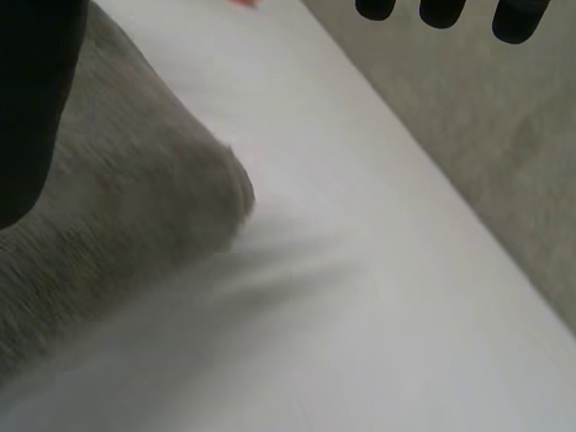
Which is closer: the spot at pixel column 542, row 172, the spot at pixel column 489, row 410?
the spot at pixel column 489, row 410

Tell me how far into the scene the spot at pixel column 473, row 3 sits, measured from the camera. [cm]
about 60.7 cm

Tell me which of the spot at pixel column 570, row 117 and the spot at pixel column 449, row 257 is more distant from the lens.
the spot at pixel column 570, row 117

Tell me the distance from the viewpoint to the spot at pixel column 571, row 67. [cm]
about 54.8 cm

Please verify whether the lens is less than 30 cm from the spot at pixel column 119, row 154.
yes

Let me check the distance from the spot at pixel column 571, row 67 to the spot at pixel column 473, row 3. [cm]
about 14.8 cm

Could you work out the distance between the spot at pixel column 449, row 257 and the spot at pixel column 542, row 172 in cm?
about 19.9 cm

